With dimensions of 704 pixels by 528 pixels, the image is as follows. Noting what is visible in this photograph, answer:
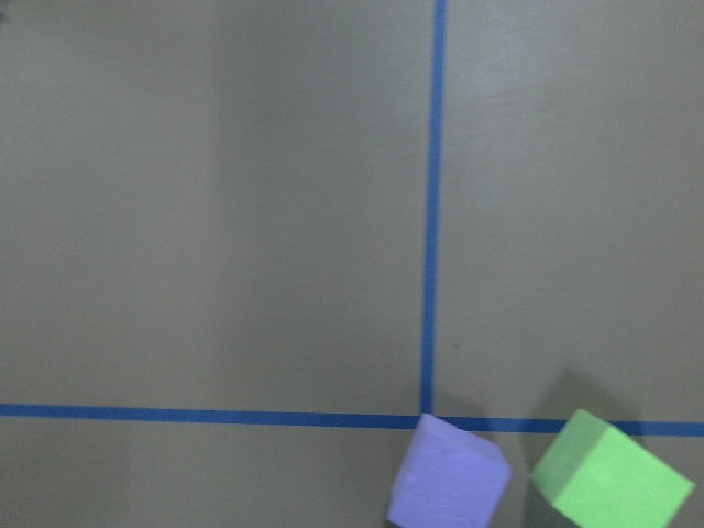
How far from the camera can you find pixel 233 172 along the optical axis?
0.429 m

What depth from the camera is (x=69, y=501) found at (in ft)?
1.354

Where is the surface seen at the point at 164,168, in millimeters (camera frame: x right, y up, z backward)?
(-159, 79, -429)

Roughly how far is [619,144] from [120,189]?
41.1 centimetres

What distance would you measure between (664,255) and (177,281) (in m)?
0.388

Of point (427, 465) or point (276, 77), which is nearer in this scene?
point (427, 465)

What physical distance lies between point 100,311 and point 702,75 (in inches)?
20.70

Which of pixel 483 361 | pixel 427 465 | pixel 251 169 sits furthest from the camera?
pixel 251 169

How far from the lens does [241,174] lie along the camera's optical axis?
0.428 m

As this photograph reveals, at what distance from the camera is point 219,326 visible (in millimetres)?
417

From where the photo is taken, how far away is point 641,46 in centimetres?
40.6

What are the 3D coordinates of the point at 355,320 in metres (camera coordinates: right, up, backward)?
(0.003, -0.047, -0.406)

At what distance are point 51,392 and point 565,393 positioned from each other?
1.361ft

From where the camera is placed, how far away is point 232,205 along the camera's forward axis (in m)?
0.425

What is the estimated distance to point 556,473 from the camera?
1.081 feet

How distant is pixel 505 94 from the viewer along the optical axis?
1.356ft

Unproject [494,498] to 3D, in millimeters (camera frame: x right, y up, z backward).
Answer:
(85, -141, -303)

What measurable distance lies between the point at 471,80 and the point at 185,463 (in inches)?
15.26

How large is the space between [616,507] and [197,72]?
44.3 centimetres

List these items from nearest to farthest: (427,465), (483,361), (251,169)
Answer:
(427,465)
(483,361)
(251,169)

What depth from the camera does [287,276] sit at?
415 mm

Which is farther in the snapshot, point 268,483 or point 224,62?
point 224,62
